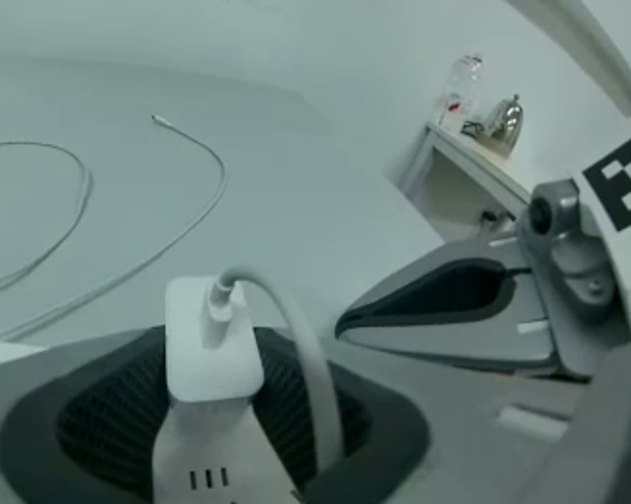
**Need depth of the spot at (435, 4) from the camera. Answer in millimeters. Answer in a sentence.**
From the lens, the spot at (435, 4) is about 813 mm away.

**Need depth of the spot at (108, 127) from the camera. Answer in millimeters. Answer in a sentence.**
From the lens, the spot at (108, 127) is about 315 mm away.

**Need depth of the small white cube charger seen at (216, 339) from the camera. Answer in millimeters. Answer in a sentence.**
From the lens, the small white cube charger seen at (216, 339) is about 96 mm away.

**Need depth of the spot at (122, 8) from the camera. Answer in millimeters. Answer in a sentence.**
From the lens, the spot at (122, 8) is about 538 mm away.

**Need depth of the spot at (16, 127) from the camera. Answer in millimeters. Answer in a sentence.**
From the lens, the spot at (16, 127) is about 231 mm away.

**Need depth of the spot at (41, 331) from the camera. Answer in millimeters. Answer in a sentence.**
From the lens, the spot at (41, 331) is about 123 mm away.

